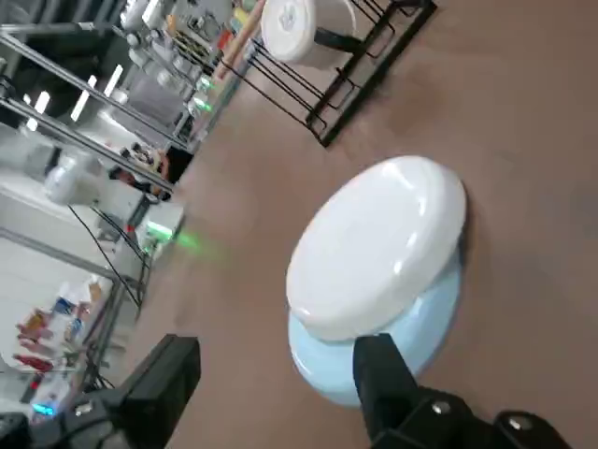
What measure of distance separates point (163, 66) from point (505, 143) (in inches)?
134.01

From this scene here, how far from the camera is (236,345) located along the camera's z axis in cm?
46.4

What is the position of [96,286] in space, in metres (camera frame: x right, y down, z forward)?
(-1.156, 0.329, 2.023)

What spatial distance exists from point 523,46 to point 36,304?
19.966ft

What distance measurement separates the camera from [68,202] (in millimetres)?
1035

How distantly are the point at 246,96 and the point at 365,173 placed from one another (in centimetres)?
119.8

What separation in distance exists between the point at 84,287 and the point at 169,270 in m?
1.482

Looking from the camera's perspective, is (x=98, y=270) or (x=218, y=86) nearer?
(x=98, y=270)

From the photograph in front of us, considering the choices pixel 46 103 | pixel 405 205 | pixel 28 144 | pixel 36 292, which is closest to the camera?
pixel 405 205

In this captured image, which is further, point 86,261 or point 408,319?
point 86,261

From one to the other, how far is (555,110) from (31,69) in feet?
23.640

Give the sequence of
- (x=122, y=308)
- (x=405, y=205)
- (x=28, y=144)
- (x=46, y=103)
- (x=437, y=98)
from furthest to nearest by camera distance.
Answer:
(x=46, y=103) → (x=122, y=308) → (x=28, y=144) → (x=437, y=98) → (x=405, y=205)

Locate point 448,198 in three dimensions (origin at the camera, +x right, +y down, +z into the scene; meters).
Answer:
(0.098, -0.020, 0.242)

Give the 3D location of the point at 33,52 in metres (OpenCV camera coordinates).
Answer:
(-1.451, -0.947, 1.937)

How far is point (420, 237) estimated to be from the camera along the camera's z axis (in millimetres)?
232

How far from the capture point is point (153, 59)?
3030mm

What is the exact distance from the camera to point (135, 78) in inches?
203.70

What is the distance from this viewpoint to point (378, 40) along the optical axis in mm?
530

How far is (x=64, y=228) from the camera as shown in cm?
538.7

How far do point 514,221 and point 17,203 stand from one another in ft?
21.266

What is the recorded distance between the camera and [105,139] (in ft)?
19.597

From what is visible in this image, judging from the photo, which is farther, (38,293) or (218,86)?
(38,293)

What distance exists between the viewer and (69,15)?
379.5 centimetres
